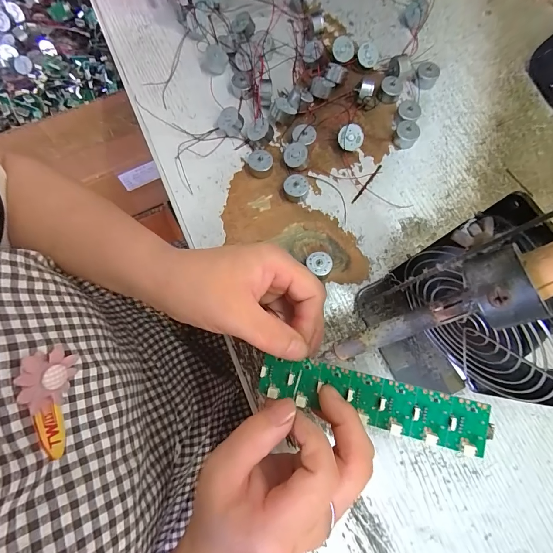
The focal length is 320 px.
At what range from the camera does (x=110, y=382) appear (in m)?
0.233

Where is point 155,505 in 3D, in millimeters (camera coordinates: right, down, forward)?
(-93, 177, 243)

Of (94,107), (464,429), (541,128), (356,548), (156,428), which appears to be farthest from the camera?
(94,107)

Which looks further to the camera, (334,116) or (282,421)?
(334,116)

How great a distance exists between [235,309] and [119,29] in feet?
1.223

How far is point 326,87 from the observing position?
1.061 ft

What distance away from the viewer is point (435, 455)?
0.829 ft

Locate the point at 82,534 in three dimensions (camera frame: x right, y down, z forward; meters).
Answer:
(-0.112, 0.149, 0.182)

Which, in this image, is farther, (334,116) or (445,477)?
(334,116)

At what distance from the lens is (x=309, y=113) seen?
1.057 ft

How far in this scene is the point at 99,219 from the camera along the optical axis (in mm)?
243

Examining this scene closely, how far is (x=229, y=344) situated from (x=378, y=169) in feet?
0.731

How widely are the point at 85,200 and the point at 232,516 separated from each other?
249mm

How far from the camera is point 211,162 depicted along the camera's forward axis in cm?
31.3

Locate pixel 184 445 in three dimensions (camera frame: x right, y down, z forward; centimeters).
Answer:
(-10.6, 19.4, 36.1)

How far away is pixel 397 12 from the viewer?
366 millimetres

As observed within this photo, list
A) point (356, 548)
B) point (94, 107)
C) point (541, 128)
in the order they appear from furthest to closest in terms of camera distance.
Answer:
point (94, 107), point (541, 128), point (356, 548)

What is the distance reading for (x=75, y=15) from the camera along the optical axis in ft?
1.571

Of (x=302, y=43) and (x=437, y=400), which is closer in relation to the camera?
(x=437, y=400)

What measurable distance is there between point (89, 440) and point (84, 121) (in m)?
0.441

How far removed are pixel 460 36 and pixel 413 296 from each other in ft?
1.070

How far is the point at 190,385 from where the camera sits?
392 mm

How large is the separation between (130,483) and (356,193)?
302mm
